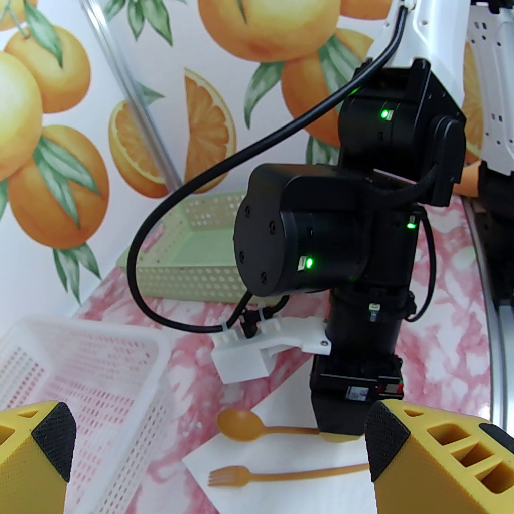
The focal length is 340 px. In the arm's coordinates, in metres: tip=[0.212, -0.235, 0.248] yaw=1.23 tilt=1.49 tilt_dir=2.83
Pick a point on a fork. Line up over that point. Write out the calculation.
Fork: pixel (234, 475)
Spot straight below the gripper: below the image
Error right in the image ≈ -0.063 m
Error up in the image ≈ 0.068 m
Image right, in the arm's axes = (cos(yaw), sin(yaw)) = (cos(1.23), sin(1.23)) = (0.334, 0.942)
Image up, in the arm's axes = (-sin(yaw), cos(yaw)) = (-0.942, 0.334)
Move = error right * image right + error up * image up = -0.063 * (0.334, 0.942) + 0.068 * (-0.942, 0.334) = (-0.085, -0.037) m
New position = tip + move = (0.212, -0.235) + (-0.085, -0.037) = (0.127, -0.272) m
Distance to move = sqrt((-0.085)^2 + (-0.037)^2) = 0.093 m
Lined up already (within 0.02 m)? 0.093 >= 0.02, so no
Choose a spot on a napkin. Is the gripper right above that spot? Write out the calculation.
Napkin: pixel (287, 405)
Spot straight below the gripper: below the image
Error right in the image ≈ 0.000 m
Error up in the image ≈ 0.142 m
Image right, in the arm's axes = (cos(yaw), sin(yaw)) = (cos(1.23), sin(1.23)) = (0.334, 0.942)
Image up, in the arm's axes = (-sin(yaw), cos(yaw)) = (-0.942, 0.334)
Move = error right * image right + error up * image up = 0.000 * (0.334, 0.942) + 0.142 * (-0.942, 0.334) = (-0.134, 0.047) m
New position = tip + move = (0.212, -0.235) + (-0.134, 0.047) = (0.078, -0.188) m
Distance to move = sqrt((-0.134)^2 + 0.047^2) = 0.142 m
Lined up (within 0.02 m)? 0.142 >= 0.02, so no
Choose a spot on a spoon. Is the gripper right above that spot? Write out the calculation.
Spoon: pixel (243, 425)
Spot straight below the gripper: below the image
Error right in the image ≈ -0.042 m
Error up in the image ≈ 0.109 m
Image right, in the arm's axes = (cos(yaw), sin(yaw)) = (cos(1.23), sin(1.23)) = (0.334, 0.942)
Image up, in the arm's axes = (-sin(yaw), cos(yaw)) = (-0.942, 0.334)
Move = error right * image right + error up * image up = -0.042 * (0.334, 0.942) + 0.109 * (-0.942, 0.334) = (-0.117, -0.003) m
New position = tip + move = (0.212, -0.235) + (-0.117, -0.003) = (0.095, -0.238) m
Distance to move = sqrt((-0.117)^2 + (-0.003)^2) = 0.117 m
Lined up (within 0.02 m)? 0.117 >= 0.02, so no
